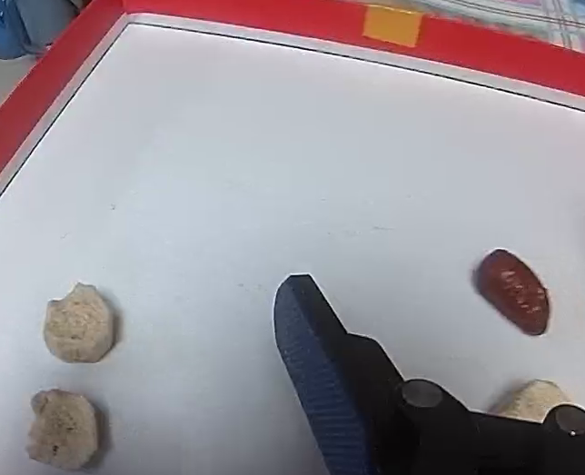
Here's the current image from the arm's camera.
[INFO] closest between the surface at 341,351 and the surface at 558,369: The surface at 341,351.
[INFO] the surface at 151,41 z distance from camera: 25.4 cm.
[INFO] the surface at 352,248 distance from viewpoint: 19.5 cm.
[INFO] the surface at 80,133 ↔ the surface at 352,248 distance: 12.2 cm.
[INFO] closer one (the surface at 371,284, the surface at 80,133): The surface at 371,284.
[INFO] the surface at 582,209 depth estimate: 21.0 cm.
